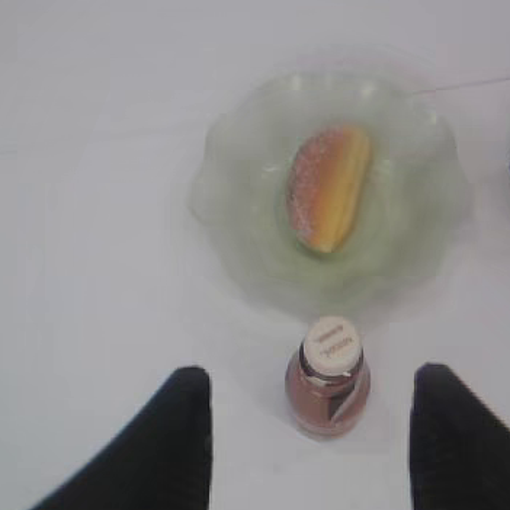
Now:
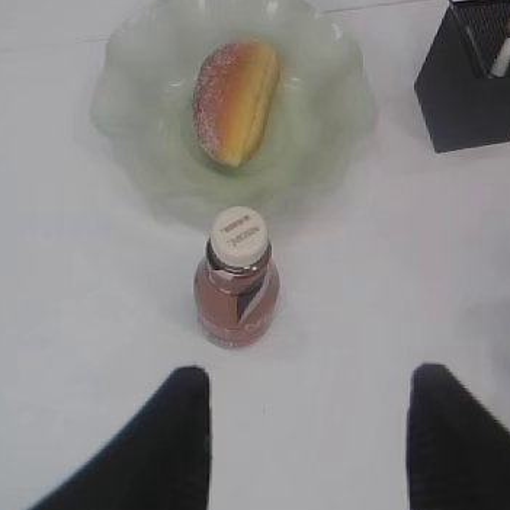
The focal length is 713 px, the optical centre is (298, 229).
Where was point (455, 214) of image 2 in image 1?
out of view
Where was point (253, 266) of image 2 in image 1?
[346, 373]
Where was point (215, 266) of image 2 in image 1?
[308, 372]
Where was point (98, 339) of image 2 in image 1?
hidden
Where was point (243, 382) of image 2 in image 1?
[333, 476]
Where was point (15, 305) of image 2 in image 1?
[115, 388]
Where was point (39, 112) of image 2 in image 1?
[142, 197]
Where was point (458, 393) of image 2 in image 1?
on the gripper
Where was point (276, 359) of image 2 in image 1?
[367, 452]
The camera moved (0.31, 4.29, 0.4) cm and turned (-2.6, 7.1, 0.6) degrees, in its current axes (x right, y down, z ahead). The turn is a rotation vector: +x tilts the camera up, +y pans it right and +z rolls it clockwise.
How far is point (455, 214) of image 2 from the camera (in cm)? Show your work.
Match in image 1: out of view, so can't triangulate
Depth ~ 59.2 cm
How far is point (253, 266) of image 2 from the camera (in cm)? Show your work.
Match in image 1: (346, 373)
Lens distortion: small
Corrected for the turn = (346, 373) rotated by (2.6, -7.1, -0.6) degrees = (259, 339)
Disparity in y = 339 - 266 = 73 px
Pixels from centre = 339 - 229 = 110 px
Depth = (focal length * move down - pixels from centre * move ahead) / disparity = (713 * 4.29 - 110 * 0.4) / 73 = (3058.77 - 44) / 73 = 3014.77 / 73 = 41.3 cm
